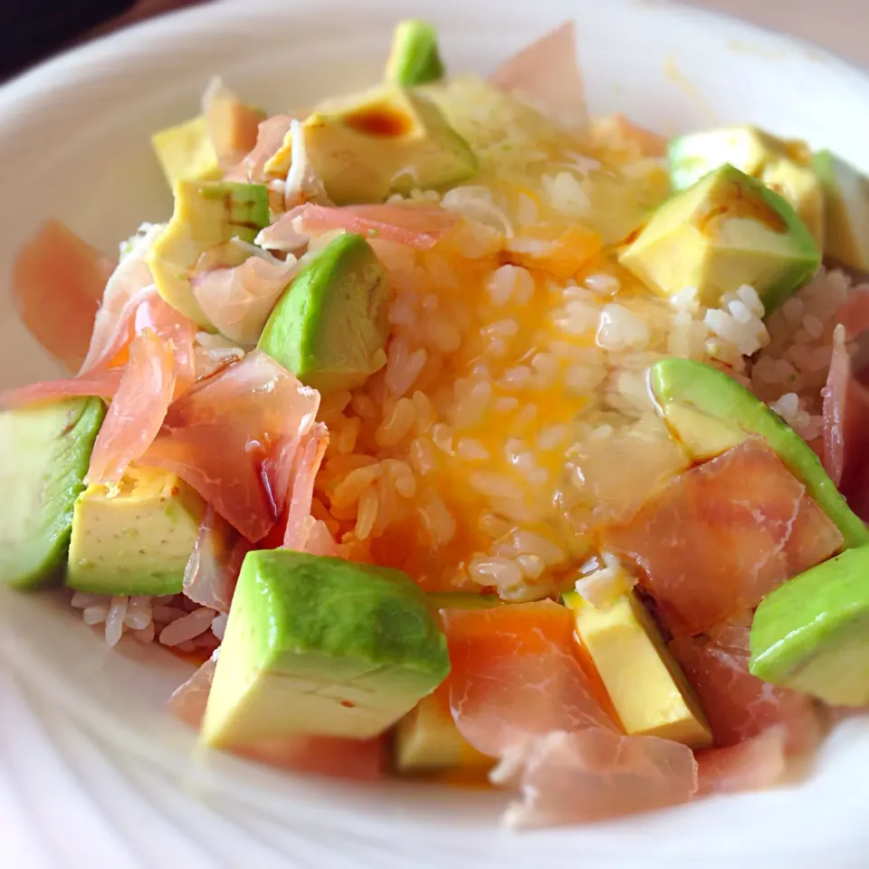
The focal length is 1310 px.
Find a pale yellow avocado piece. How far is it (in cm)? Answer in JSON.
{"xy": [379, 146], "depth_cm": 22.5}
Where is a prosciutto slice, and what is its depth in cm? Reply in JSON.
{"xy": [363, 222], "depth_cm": 21.2}
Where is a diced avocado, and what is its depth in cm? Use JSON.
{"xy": [320, 651], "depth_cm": 16.9}
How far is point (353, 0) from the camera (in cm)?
29.2
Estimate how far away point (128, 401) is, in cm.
20.1
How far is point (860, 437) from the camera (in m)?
0.22
